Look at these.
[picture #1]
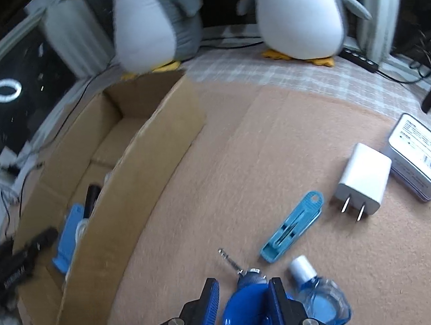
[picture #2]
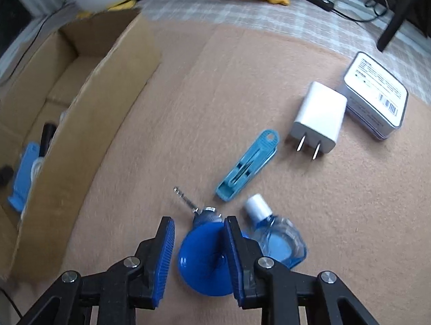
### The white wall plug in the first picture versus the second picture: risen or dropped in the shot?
Dropped.

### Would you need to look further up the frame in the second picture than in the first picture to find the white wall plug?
Yes.

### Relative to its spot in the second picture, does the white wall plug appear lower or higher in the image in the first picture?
Lower.

